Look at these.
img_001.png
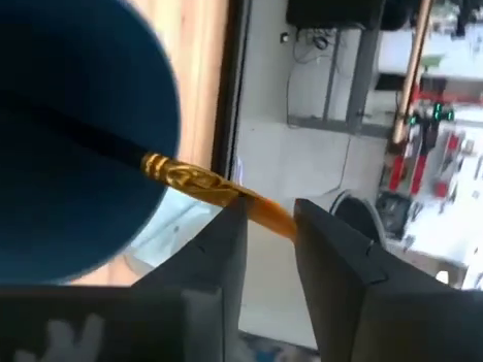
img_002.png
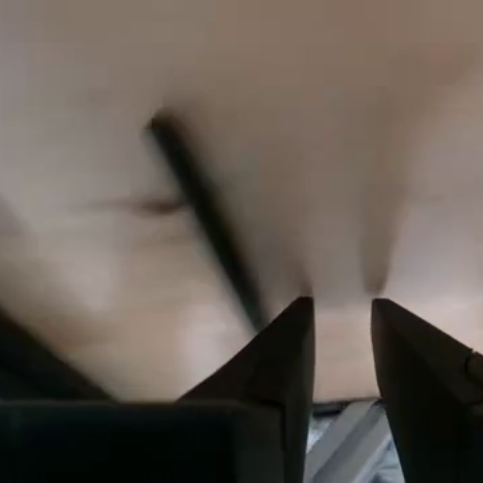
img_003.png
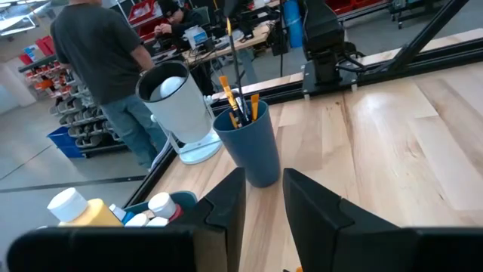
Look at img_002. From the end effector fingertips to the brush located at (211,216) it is 4 centimeters.
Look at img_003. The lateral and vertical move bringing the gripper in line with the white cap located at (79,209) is 17 centimeters left and 9 centimeters down.
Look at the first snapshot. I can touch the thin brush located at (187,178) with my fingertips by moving 3 centimeters left, 2 centimeters up and 1 centimeter forward.
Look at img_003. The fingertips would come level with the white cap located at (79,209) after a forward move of 11 centimeters.
